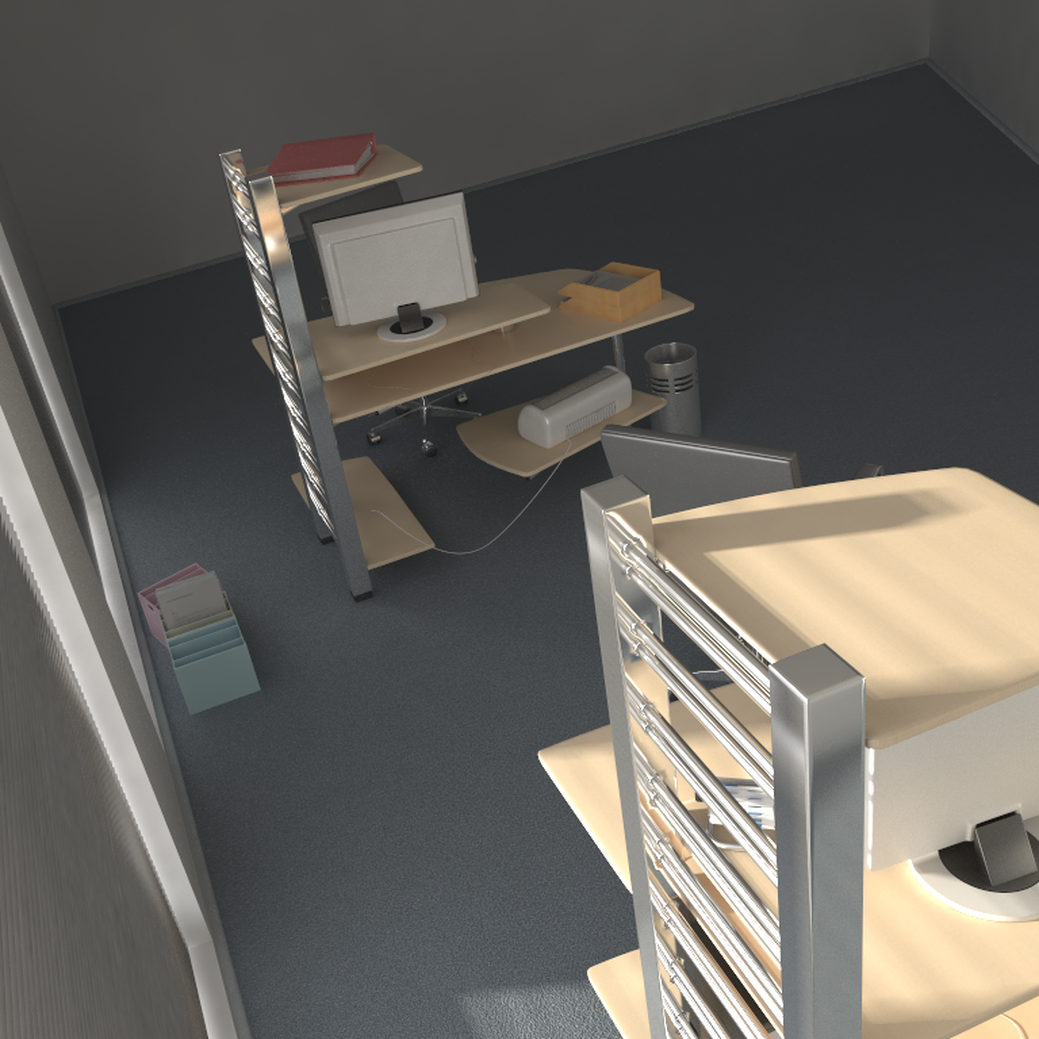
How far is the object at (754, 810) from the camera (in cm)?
195.6
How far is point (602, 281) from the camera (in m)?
4.43
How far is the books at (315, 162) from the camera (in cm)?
390.9
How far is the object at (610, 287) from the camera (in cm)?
442.5
